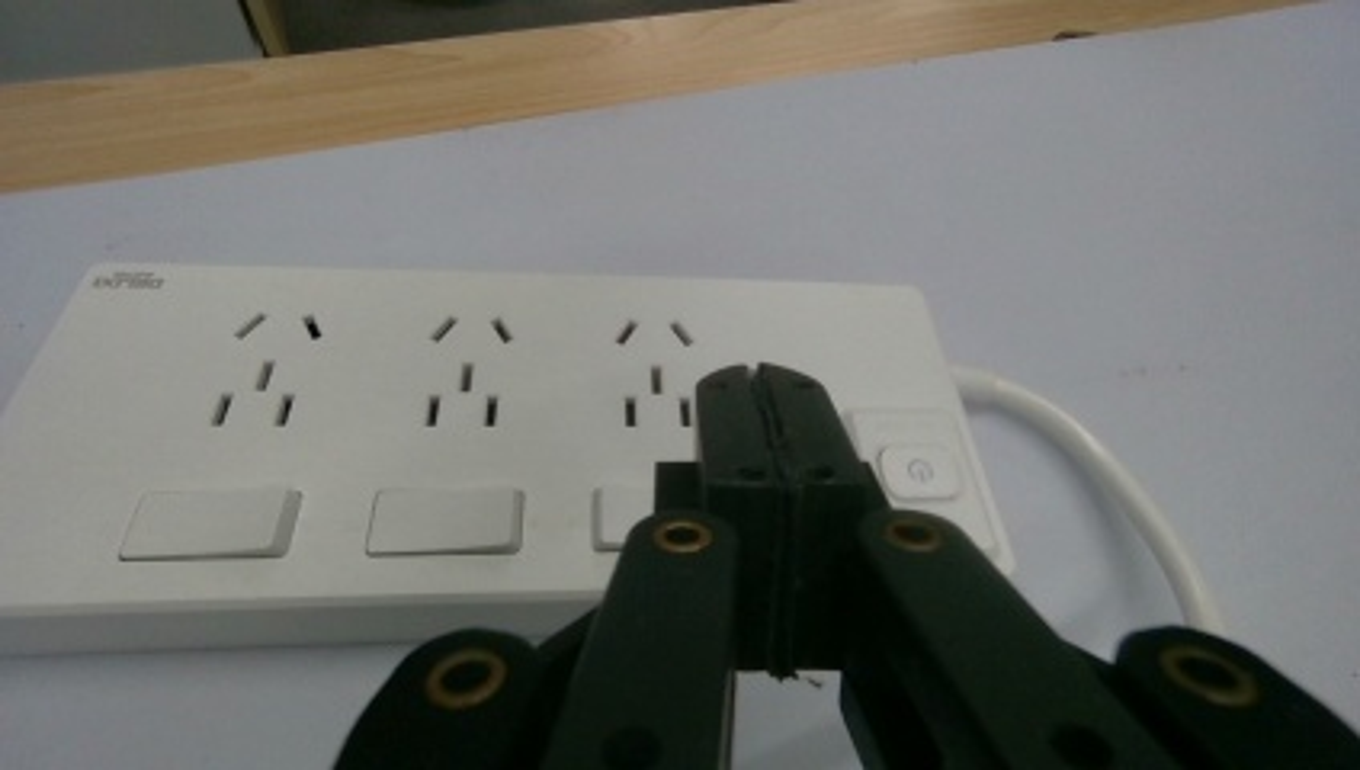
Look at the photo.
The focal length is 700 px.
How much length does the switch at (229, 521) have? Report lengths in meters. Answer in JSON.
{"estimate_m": 0.030}
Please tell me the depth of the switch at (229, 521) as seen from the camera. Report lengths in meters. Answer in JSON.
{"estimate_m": 0.134}
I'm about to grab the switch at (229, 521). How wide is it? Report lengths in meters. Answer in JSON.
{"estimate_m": 0.013}
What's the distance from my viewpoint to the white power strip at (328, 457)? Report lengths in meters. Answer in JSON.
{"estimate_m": 0.146}
